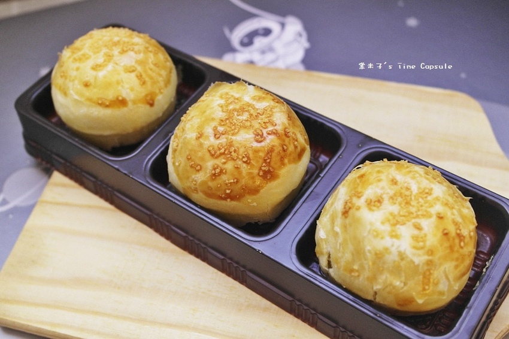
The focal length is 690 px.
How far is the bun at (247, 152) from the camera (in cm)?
27.6
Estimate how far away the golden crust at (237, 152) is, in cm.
27.6
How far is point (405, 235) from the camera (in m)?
0.224
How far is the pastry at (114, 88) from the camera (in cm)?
31.2
